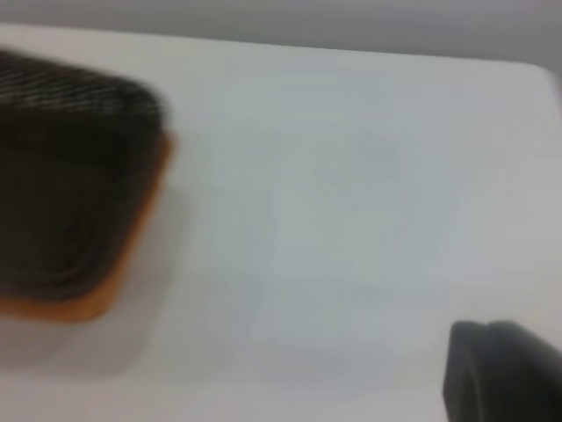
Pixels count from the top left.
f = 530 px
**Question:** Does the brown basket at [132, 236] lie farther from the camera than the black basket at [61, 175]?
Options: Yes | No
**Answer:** No

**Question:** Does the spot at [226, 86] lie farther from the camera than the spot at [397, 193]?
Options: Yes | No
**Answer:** Yes

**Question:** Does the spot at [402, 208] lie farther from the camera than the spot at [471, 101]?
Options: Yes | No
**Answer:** No

